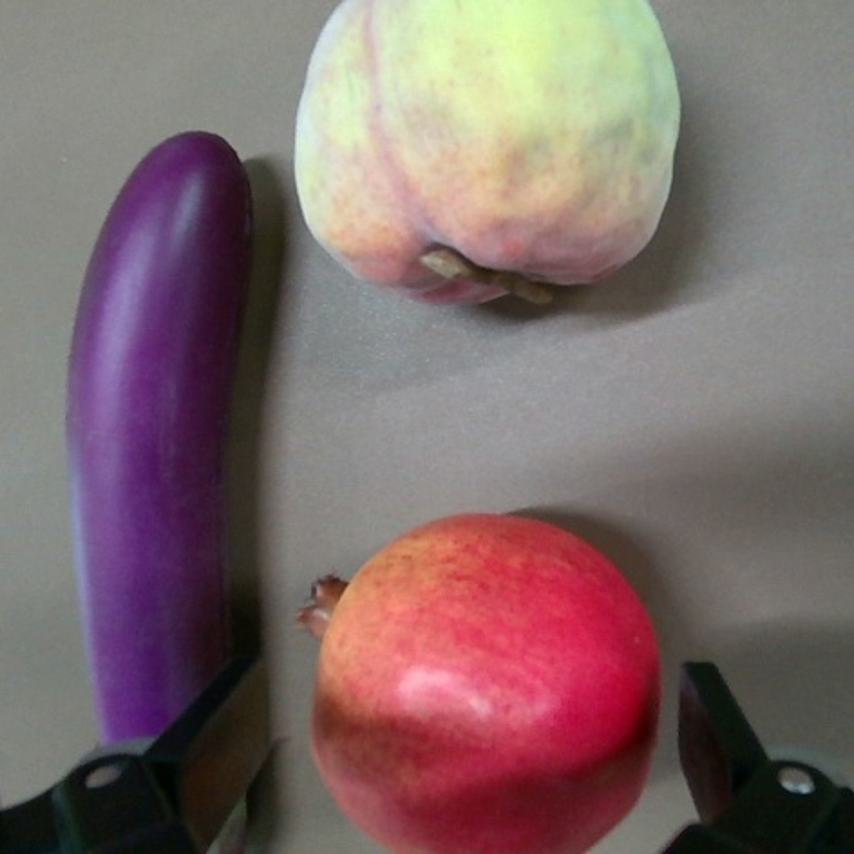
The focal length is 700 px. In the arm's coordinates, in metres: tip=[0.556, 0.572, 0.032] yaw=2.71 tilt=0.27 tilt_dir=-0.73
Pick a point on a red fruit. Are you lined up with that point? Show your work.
Red fruit: pixel (485, 683)
Going straight down, the gripper lands at: (479, 677)
Offset right in the image ≈ 0.013 m
Offset up in the image ≈ 0.013 m
Image right, in the arm's axes = (cos(yaw), sin(yaw)) = (cos(2.71), sin(2.71)) = (-0.908, 0.418)
Image up, in the arm's axes = (-sin(yaw), cos(yaw)) = (-0.418, -0.908)
Move = offset right * image right + offset up * image up = 0.013 * (-0.908, 0.418) + 0.013 * (-0.418, -0.908) = (-0.017, -0.006) m
Target = tip + move = (0.556, 0.572) + (-0.017, -0.006) = (0.539, 0.566) m
Length of the move = sqrt((-0.017)^2 + (-0.006)^2) = 0.018 m
Lined up (within 0.02 m)? 0.018 < 0.02, so yes
